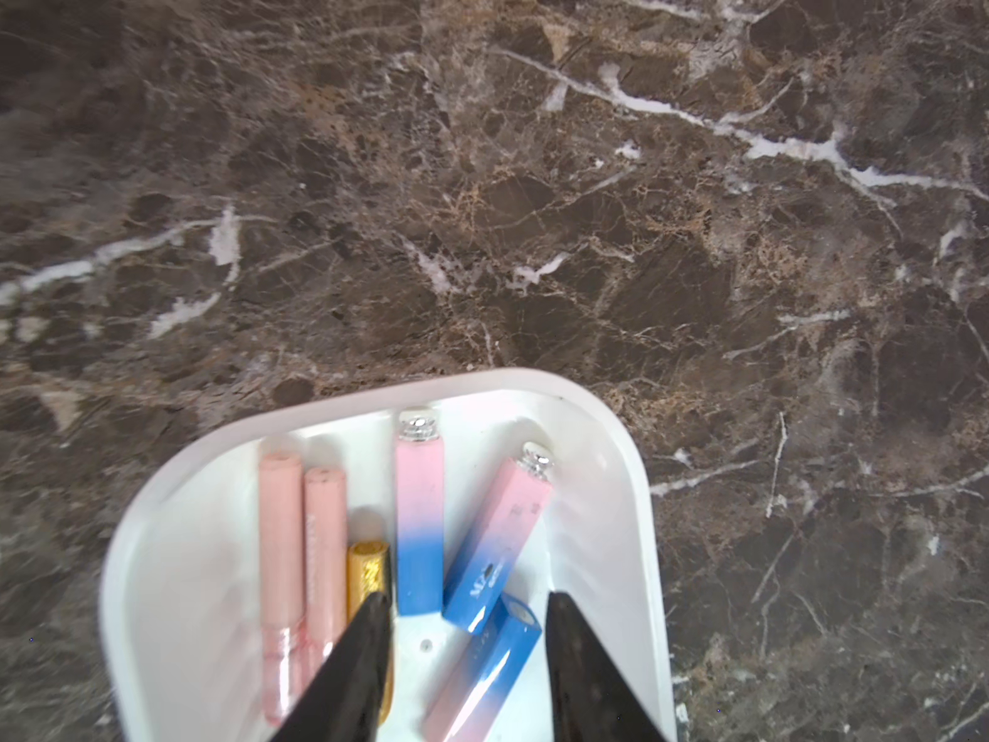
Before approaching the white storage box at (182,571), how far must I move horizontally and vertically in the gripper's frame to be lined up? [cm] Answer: left: 9.4 cm, down: 2.8 cm
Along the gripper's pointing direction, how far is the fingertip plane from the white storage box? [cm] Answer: around 3.4 cm
